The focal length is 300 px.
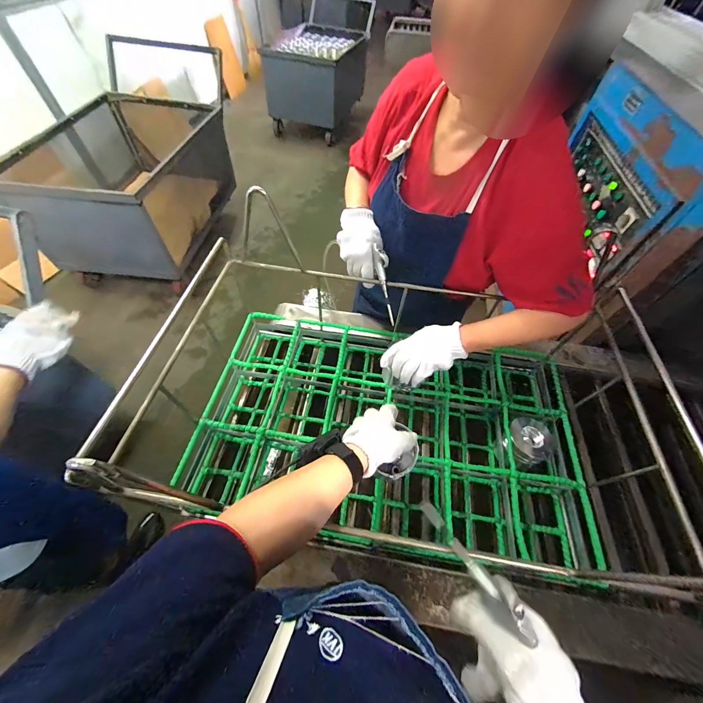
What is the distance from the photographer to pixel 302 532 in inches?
14.10

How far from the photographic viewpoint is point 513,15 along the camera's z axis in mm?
321

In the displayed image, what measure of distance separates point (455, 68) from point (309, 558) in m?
0.80

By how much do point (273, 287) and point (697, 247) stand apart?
2.21 m

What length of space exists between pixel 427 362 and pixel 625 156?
0.90 meters

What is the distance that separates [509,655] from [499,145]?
632 millimetres

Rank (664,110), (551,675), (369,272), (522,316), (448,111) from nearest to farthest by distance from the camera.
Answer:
1. (551,675)
2. (448,111)
3. (522,316)
4. (369,272)
5. (664,110)

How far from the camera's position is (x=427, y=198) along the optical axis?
55.2 centimetres

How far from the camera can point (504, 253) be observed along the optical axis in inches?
21.62

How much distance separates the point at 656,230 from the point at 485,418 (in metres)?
0.59

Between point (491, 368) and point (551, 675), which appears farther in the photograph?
point (491, 368)

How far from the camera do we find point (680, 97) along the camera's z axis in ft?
2.40

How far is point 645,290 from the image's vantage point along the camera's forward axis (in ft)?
2.36

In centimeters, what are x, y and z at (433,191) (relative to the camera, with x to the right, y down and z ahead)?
(14.6, -28.6, 54.0)

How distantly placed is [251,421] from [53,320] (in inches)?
17.21

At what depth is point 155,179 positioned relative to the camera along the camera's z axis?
1.50 m

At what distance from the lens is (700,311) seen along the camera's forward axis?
2.029 feet

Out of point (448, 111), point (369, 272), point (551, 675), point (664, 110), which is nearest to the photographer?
point (551, 675)

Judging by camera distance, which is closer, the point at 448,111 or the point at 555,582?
the point at 448,111

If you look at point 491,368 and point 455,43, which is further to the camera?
point 491,368

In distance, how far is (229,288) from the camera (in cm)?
217.8

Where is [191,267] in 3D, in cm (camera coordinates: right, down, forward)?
(-99.6, -52.5, 187.9)

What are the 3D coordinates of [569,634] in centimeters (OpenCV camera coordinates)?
(38.1, 49.4, 52.8)
